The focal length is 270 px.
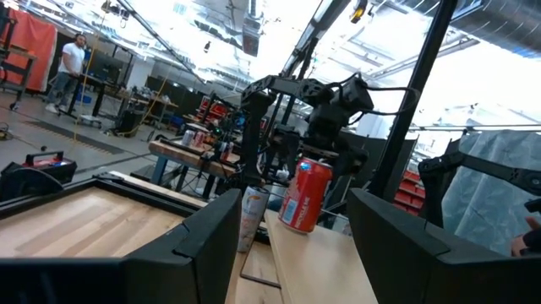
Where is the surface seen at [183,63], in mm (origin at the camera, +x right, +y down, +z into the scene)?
(-1781, -1808, 5437)

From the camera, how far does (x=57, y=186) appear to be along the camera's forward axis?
57.0 cm

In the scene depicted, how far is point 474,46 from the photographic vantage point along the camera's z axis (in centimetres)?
312.7

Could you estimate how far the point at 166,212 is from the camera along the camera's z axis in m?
0.724

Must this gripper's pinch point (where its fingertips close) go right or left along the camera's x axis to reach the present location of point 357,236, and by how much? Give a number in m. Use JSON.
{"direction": "right", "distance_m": 0.020}

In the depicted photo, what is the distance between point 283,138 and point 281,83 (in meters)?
0.254

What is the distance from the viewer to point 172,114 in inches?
214.52

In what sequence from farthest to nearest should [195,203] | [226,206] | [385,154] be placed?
[195,203] > [385,154] > [226,206]

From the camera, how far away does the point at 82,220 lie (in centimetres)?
53.4

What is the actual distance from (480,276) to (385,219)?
3.1 cm

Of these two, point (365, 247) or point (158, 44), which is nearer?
point (365, 247)

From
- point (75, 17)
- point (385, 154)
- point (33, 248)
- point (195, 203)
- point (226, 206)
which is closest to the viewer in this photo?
point (226, 206)

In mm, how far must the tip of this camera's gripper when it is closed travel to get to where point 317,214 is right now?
377

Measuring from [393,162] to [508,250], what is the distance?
161.3cm

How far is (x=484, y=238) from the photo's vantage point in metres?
1.854

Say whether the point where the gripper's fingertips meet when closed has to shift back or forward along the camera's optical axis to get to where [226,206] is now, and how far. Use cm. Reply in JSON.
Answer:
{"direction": "back", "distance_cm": 2.2}

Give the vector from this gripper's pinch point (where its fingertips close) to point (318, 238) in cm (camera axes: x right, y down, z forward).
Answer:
(6.8, 12.4, 35.7)

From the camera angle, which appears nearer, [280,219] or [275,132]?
[280,219]

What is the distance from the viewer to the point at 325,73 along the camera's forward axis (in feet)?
16.679

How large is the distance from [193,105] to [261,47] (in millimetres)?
1738

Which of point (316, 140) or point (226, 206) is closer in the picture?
point (226, 206)

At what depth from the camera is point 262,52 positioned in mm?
5305

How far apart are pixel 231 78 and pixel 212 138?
354.7 centimetres

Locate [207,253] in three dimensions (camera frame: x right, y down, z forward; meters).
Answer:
(-0.016, 0.024, 0.066)

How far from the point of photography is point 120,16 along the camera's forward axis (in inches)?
206.74

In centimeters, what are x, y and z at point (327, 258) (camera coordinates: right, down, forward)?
(7.8, 14.9, 38.9)
